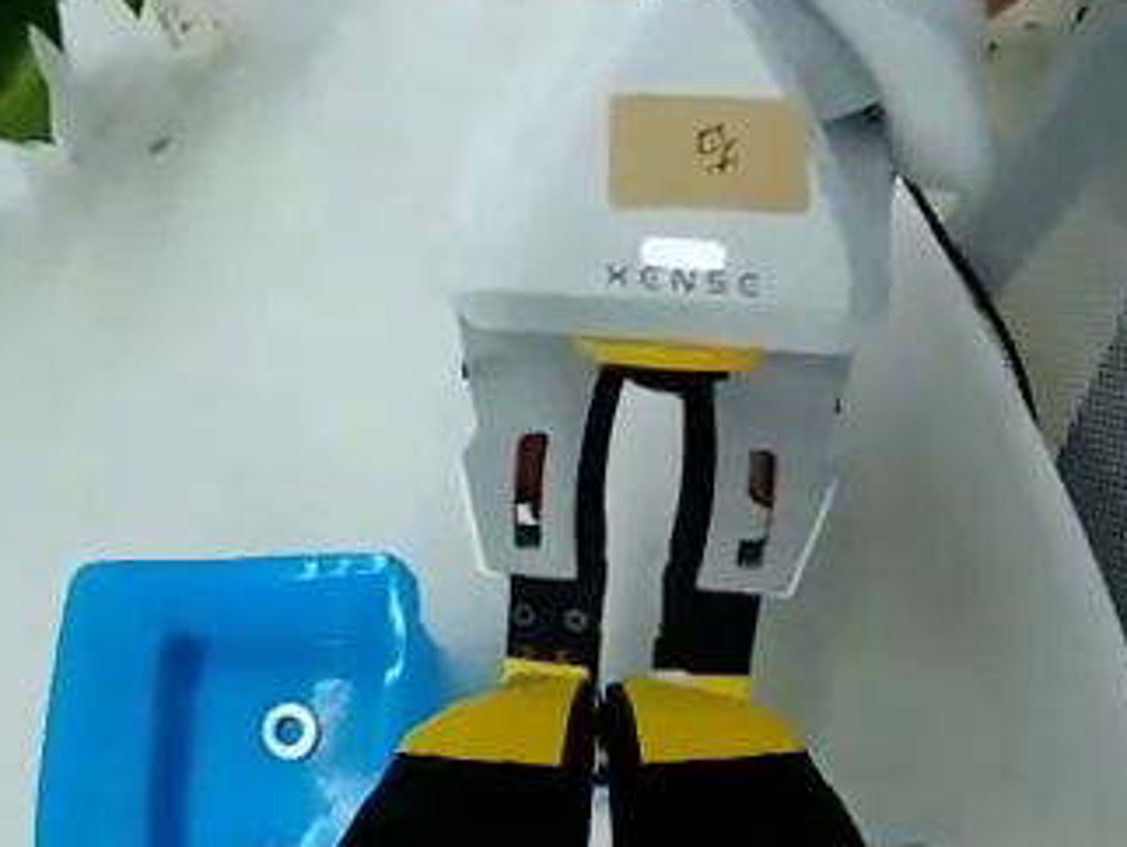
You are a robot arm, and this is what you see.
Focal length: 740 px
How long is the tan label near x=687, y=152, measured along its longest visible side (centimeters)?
2.5
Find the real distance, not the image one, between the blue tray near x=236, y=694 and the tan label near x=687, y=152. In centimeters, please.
23.2
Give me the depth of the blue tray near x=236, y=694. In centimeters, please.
21.2
